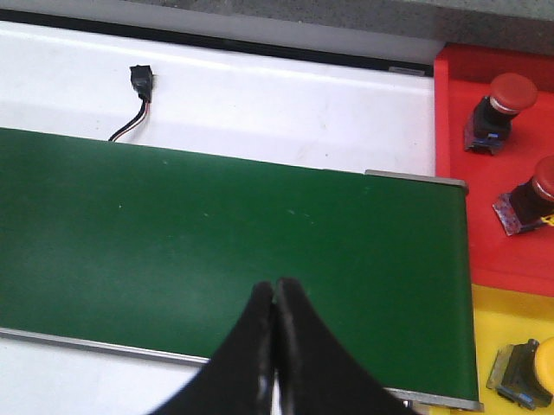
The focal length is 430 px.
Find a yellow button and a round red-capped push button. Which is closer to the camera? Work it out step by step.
Yellow button: pixel (545, 352), depth ≈ 26.4 cm
Round red-capped push button: pixel (514, 91), depth ≈ 35.4 cm
Comparison: 26.4 < 35.4
Closer: yellow button
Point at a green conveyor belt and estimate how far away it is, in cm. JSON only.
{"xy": [135, 245], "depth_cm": 29.9}
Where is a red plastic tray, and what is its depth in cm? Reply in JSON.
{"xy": [516, 263], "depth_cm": 36.5}
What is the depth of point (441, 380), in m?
0.264
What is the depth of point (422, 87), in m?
0.457
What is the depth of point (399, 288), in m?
0.290
